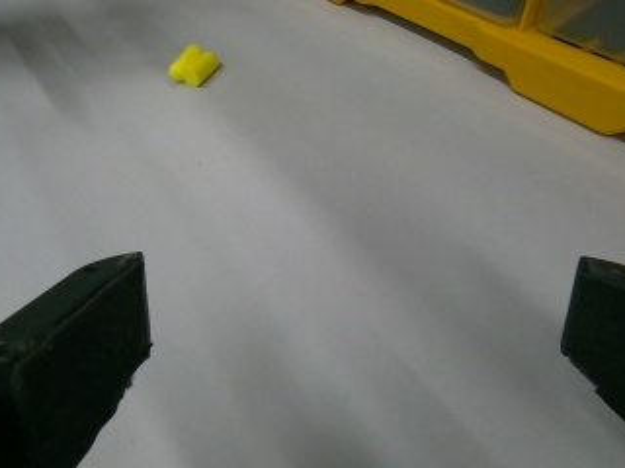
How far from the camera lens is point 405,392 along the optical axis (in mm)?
133

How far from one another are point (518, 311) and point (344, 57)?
0.572 ft

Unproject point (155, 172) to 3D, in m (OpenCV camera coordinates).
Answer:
(-0.077, -0.030, 0.208)

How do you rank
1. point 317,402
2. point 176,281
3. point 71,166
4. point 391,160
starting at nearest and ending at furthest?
1. point 317,402
2. point 176,281
3. point 391,160
4. point 71,166

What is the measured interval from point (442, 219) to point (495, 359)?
59 mm

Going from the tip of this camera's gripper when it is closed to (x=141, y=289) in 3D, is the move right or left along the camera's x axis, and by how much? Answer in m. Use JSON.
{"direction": "left", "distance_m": 0.042}

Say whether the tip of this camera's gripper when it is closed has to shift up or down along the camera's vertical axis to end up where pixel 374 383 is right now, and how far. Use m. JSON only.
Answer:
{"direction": "down", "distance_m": 0.041}

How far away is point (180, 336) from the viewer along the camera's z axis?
0.503 feet

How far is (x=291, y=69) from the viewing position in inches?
9.76

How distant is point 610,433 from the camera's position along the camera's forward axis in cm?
11.9

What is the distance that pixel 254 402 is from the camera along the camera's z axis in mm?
136

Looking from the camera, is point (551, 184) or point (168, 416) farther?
point (551, 184)

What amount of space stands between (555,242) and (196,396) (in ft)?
0.459

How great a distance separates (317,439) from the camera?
0.418 ft

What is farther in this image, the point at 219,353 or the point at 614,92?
the point at 614,92

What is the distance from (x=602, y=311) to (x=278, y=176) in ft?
0.468

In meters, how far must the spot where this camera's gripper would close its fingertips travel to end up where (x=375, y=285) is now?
0.048

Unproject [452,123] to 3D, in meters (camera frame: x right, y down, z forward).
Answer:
(0.067, -0.053, 0.204)

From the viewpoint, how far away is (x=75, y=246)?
18.5 cm

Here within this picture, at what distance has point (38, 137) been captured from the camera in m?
0.236

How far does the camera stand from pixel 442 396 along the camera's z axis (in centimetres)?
13.1

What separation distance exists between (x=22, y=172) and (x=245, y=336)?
0.160 m

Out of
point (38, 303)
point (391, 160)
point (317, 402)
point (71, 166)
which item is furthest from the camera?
point (71, 166)

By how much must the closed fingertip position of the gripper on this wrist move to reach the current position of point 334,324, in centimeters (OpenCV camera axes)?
(-0.1, 2.5, 3.7)

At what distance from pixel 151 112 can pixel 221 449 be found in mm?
185

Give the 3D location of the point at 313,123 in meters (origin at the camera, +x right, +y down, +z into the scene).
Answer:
(0.001, -0.056, 0.216)

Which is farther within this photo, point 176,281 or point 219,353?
point 176,281
